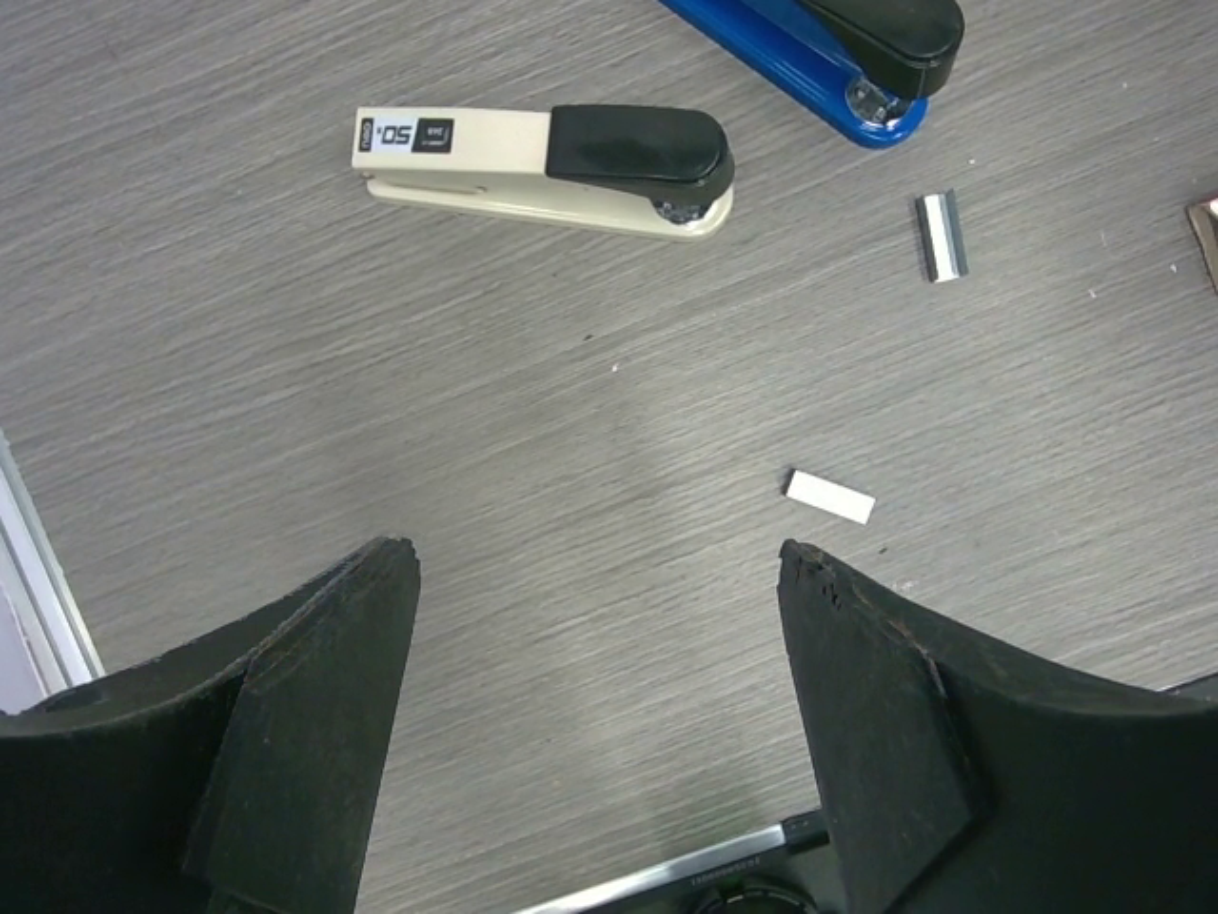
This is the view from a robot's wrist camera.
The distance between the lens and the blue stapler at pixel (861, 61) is 27 centimeters.
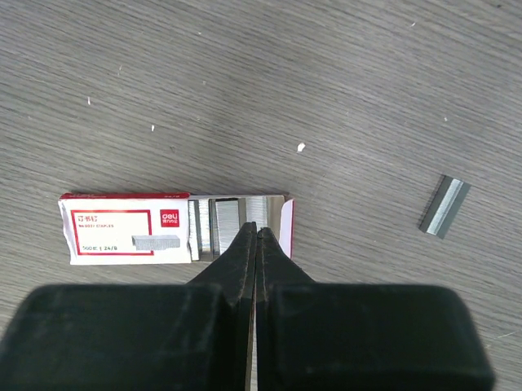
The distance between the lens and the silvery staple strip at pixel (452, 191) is 19 centimeters.
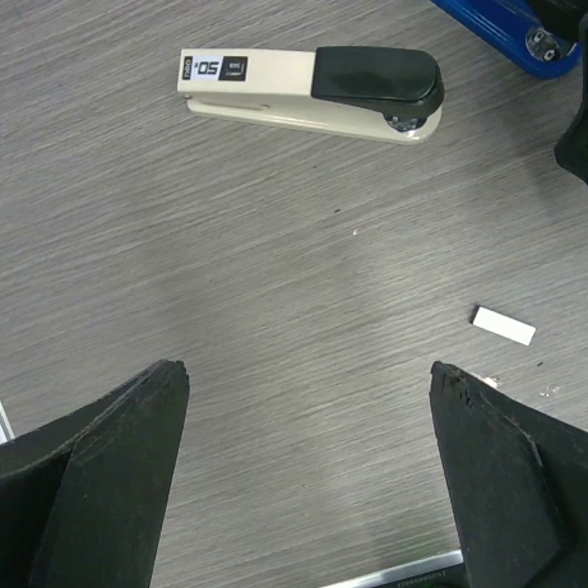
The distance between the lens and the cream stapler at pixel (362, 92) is 25 centimeters.
